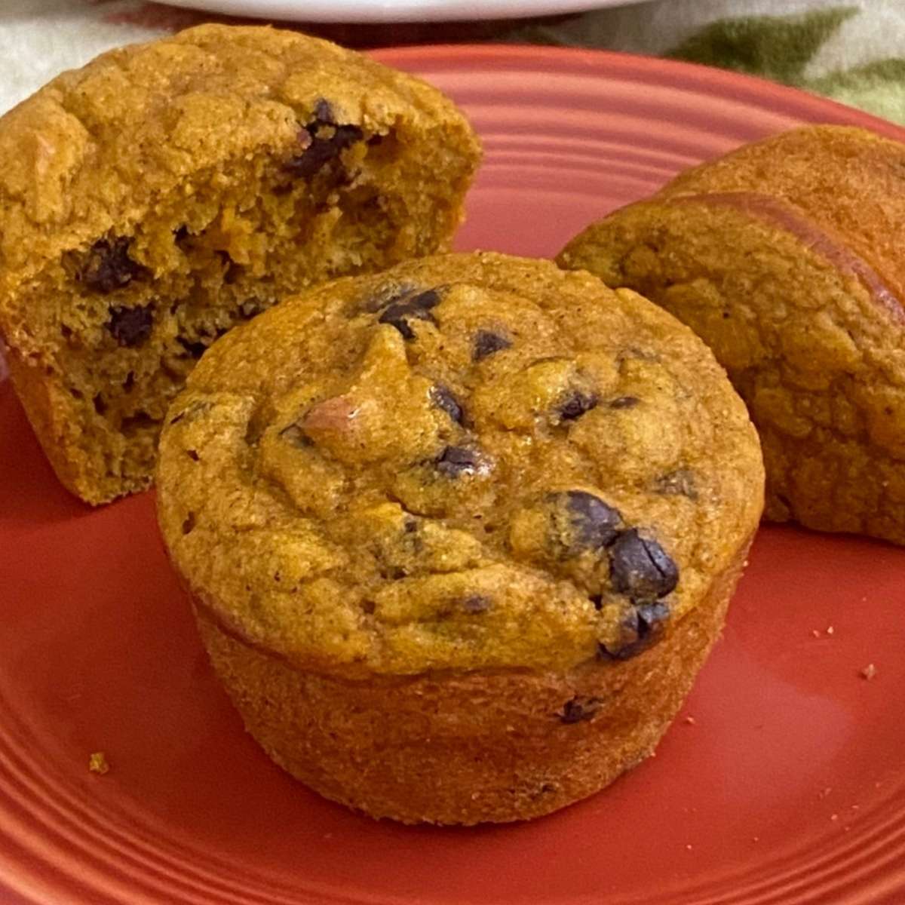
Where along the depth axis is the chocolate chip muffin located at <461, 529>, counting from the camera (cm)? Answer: 21.4 centimetres, roughly.
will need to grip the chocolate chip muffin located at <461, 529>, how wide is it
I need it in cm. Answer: Maybe 6.6 centimetres.
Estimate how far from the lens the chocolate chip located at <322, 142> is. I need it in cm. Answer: The camera is 26.8 centimetres from the chocolate chip located at <322, 142>.
